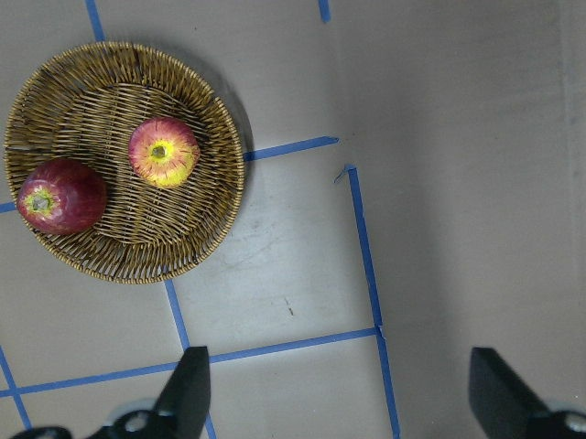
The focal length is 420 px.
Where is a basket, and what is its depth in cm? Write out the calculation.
Location: (82, 104)
Edges: (124, 43), (124, 283)
Apparent size = 283 - 43 = 240 px
Actual size ~ 24.7 cm
Depth = focal length * actual size / apparent size = 420 * 24.7 / 240 = 43.2 cm
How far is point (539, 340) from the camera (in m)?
0.517
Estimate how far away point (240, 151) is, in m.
0.429
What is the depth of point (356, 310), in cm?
51.1
